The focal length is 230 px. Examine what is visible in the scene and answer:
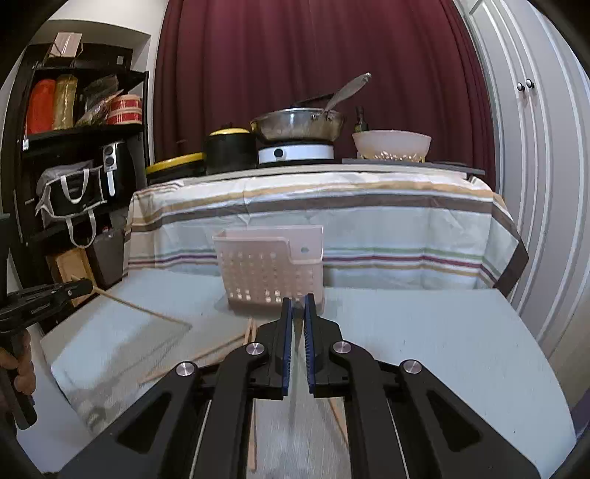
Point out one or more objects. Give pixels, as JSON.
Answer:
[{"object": "dark shelf", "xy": [77, 129]}, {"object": "bag", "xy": [70, 195]}]

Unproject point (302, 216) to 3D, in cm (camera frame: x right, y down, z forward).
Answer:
(1.2, -7.8, 54.1)

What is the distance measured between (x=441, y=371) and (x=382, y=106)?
1.03m

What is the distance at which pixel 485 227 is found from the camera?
390 mm

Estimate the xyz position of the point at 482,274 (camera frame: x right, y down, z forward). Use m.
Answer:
(0.461, 0.063, 0.419)

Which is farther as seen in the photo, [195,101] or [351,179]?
[195,101]

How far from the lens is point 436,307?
0.36 meters

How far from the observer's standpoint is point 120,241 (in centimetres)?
82.4

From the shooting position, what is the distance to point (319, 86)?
848 millimetres

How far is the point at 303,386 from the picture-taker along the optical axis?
0.25 metres

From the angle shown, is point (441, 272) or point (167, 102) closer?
point (441, 272)

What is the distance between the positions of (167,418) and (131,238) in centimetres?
96.9

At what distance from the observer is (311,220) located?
0.54m

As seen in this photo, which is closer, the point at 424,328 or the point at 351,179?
the point at 424,328

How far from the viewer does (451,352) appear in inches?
9.95

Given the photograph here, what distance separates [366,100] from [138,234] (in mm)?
1155

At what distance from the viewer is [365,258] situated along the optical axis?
0.53 m

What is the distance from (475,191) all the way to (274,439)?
0.60m
